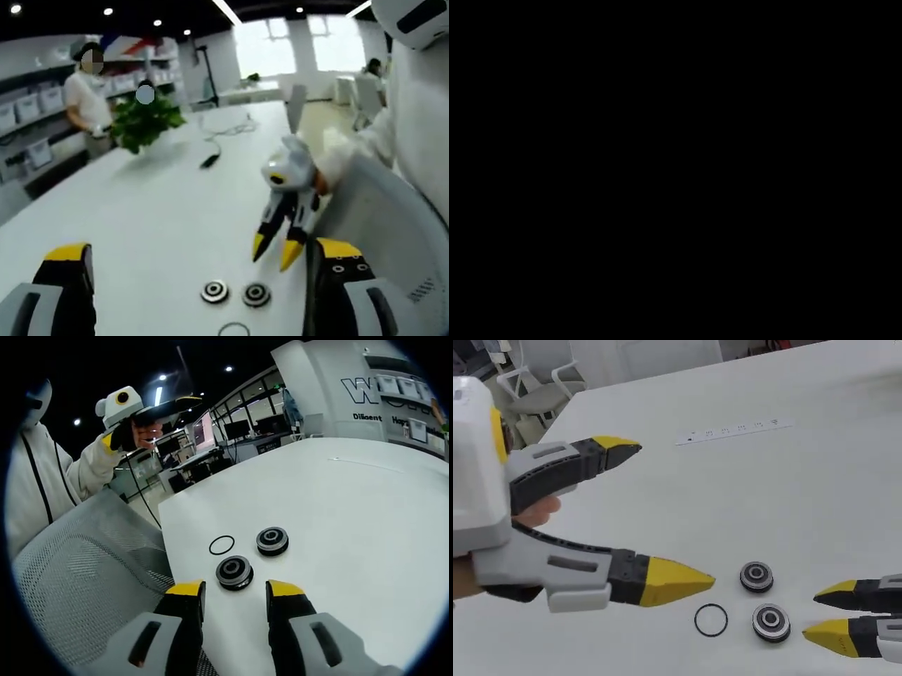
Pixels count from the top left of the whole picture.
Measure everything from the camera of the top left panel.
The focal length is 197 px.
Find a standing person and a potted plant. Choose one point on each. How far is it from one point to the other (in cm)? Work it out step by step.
Standing person: at (90, 103), depth ~ 137.5 cm
Potted plant: at (145, 121), depth ~ 79.4 cm
Offset in the image plane ~ 71.4 cm
Depth offset = 137.5 - 79.4 = 58.1 cm
Straight-line distance = sqrt(offset in the image plane**2 + depth offset**2) = sqrt(71.4**2 + 58.1**2) = 92.1 cm
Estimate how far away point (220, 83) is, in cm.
520.6
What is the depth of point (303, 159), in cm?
26.1
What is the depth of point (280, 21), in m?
4.018
